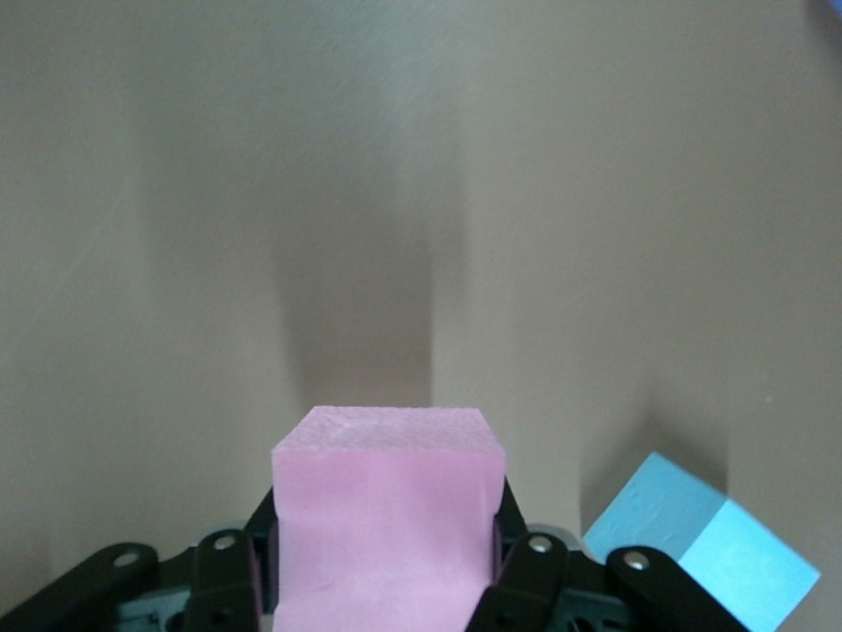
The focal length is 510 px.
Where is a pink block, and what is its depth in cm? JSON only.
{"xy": [387, 493], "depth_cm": 12.9}
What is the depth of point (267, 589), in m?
0.13
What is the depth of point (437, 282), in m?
0.25
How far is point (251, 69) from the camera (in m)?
0.23
